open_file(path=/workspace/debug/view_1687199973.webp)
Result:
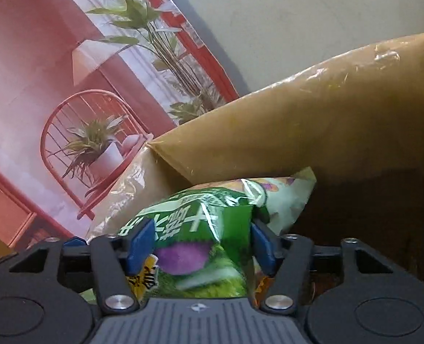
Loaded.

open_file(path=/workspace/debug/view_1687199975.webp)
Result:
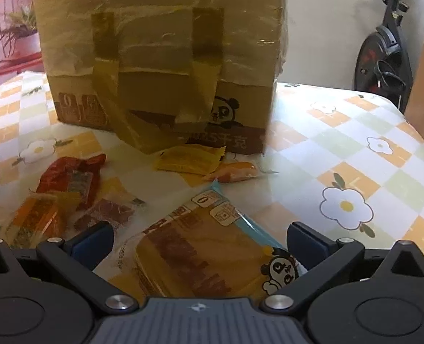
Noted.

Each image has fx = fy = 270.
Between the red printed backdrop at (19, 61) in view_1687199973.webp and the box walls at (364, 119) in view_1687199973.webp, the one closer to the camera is the box walls.
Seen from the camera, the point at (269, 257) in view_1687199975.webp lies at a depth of 6 inches.
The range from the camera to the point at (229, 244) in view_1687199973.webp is 4 inches.
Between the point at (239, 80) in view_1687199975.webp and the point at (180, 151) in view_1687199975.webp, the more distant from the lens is the point at (180, 151) in view_1687199975.webp.
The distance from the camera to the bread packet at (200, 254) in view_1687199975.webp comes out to 6 inches.
